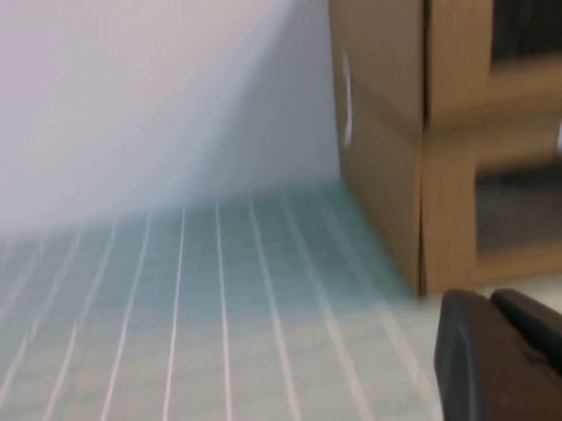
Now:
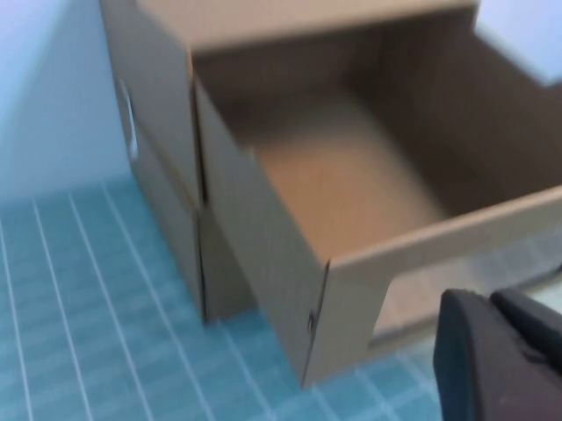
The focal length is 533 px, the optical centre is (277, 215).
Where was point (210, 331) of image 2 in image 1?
[423, 306]
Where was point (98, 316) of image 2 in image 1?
[302, 280]
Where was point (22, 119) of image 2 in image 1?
[249, 107]
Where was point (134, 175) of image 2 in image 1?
[344, 173]
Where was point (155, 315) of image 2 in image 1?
[361, 284]
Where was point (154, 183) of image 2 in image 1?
[368, 153]
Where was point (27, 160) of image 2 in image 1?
[249, 150]
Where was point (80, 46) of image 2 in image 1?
[307, 33]
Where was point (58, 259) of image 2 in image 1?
[267, 236]
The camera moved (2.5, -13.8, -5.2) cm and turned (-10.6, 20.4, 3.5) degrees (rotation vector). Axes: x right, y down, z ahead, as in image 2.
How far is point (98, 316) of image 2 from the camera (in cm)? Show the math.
Same point in image 1: (302, 280)
Lens distortion: small
With the camera's turn undone = (302, 280) rotated by (10.6, -20.4, -3.5) degrees = (108, 185)
Shift in y = 185 - 316 = -131 px
Pixels from centre = 185 - 215 = -30 px
Depth = (focal length * move down - pixels from centre * move ahead) / shift = (533 * (-13.8) - (-30) * (-5.2)) / (-131) = (-7355.4 - 156) / (-131) = -7511.4 / (-131) = 57.3 cm
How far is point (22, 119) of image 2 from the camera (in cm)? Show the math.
Same point in image 1: (249, 107)
Lens distortion: small
With the camera's turn undone = (249, 107) rotated by (10.6, -20.4, -3.5) degrees = (26, -9)
Shift in y = -9 - 119 = -128 px
Pixels from centre = -9 - 215 = -224 px
Depth = (focal length * move down - pixels from centre * move ahead) / shift = (533 * (-13.8) - (-224) * (-5.2)) / (-128) = (-7355.4 - 1164.8) / (-128) = -8520.2 / (-128) = 66.6 cm
